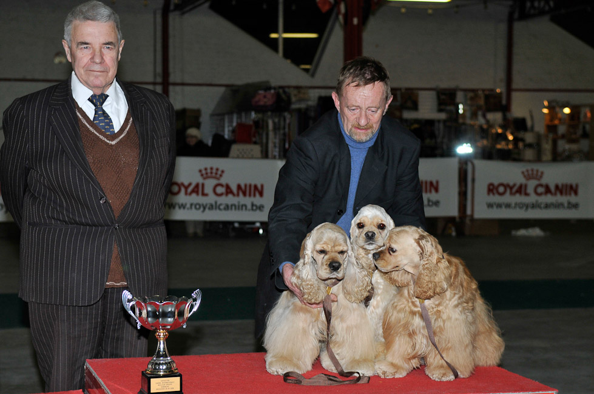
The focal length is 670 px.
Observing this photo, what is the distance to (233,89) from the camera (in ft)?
45.2

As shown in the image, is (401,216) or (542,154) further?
(542,154)

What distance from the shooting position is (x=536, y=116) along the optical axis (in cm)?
1599

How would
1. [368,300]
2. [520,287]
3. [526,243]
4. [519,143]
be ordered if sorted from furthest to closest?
[519,143] > [526,243] > [520,287] > [368,300]

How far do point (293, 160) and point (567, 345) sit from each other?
3.56 metres

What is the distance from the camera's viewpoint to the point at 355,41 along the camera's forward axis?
7922 millimetres

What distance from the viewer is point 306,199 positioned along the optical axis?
86.8 inches

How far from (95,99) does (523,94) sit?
602 inches

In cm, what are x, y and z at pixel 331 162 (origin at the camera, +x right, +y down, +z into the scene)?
(11, -11, 217)

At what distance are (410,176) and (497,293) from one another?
461 centimetres

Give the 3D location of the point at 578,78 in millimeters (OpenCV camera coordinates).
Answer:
(6823, -2875, 16312)

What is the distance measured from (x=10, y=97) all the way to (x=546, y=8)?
39.6ft

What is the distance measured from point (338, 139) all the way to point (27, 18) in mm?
13449

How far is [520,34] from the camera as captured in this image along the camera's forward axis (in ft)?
53.2

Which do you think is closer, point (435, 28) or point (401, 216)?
point (401, 216)

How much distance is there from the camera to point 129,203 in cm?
216

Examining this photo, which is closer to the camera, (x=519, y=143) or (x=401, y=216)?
(x=401, y=216)

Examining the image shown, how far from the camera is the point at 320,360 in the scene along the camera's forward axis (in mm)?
2129

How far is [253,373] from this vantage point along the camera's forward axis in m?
2.04

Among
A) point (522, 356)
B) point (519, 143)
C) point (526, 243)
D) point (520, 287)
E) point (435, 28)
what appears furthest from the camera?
point (435, 28)

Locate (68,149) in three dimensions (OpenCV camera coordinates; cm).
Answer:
(-71, -15, 209)

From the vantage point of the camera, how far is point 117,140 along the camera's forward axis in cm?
217

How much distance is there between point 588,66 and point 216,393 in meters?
16.6
